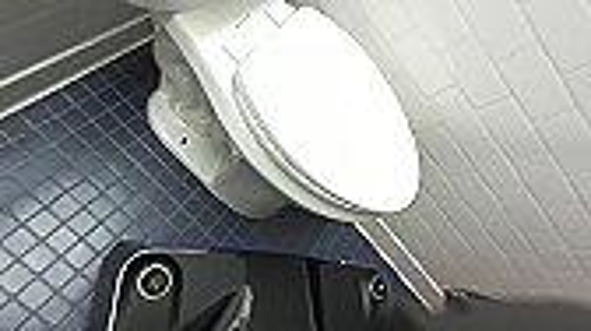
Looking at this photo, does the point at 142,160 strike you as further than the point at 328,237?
No

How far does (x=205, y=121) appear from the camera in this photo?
786 mm

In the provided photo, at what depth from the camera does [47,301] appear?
25.72 inches

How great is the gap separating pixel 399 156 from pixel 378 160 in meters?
0.069

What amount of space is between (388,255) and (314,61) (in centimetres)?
90.2

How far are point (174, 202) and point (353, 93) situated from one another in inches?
21.59

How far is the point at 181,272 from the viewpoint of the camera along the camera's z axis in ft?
1.831

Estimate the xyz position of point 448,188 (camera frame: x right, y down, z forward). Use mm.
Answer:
(444, 41, 887)

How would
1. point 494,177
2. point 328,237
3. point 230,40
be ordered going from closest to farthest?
point 230,40 < point 494,177 < point 328,237

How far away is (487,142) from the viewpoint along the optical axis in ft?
2.421

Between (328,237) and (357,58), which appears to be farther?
(328,237)

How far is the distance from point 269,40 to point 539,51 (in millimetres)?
495

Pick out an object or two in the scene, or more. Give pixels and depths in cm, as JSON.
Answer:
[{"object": "glossy white oval lid", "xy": [325, 114], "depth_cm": 58.6}, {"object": "white ceramic toilet", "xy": [184, 114], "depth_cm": 81.4}]

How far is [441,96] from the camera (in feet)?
2.374

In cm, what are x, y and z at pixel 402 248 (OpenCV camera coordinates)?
(42.1, 28.0, 118.5)

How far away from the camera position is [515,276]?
97.1cm

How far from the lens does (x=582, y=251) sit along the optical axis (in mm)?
793

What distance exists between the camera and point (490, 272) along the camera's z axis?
1022 mm
